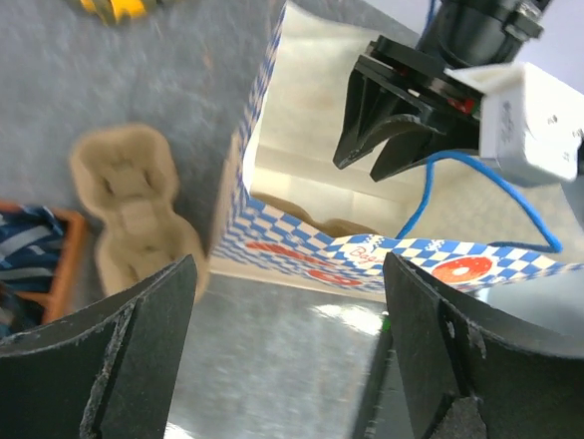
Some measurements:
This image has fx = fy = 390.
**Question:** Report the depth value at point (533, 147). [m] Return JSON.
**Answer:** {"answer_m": 0.171}

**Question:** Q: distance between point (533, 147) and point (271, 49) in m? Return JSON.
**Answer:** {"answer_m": 0.189}

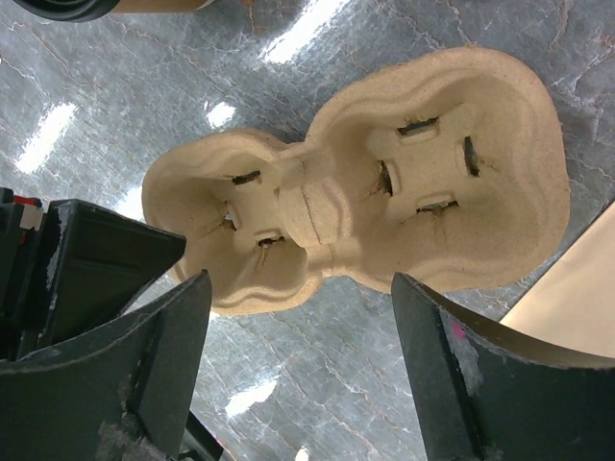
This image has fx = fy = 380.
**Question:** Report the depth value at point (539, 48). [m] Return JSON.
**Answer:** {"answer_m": 0.179}

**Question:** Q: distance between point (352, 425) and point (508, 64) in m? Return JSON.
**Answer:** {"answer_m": 0.290}

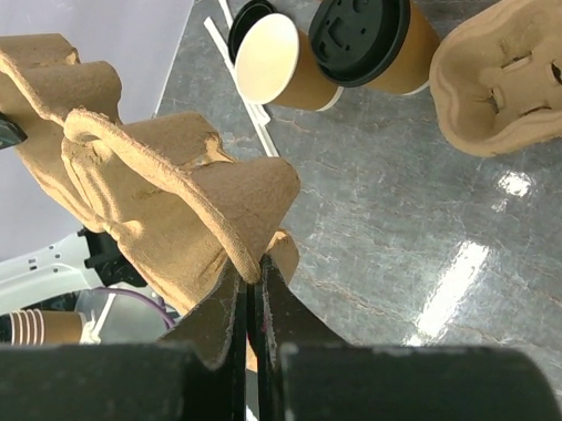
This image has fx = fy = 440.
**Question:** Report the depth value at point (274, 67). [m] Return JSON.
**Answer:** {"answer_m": 0.411}

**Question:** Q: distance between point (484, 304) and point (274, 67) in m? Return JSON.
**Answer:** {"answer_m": 0.277}

